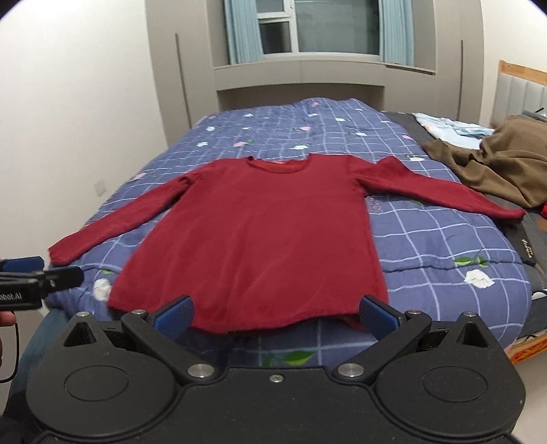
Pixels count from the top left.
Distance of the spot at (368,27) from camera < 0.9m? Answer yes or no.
no
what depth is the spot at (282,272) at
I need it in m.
approx. 0.315m
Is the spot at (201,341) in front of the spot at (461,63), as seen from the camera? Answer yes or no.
yes
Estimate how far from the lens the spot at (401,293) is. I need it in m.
approx. 0.267m
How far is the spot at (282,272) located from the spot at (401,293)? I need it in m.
approx. 0.146m
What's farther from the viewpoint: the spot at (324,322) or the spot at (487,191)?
the spot at (487,191)
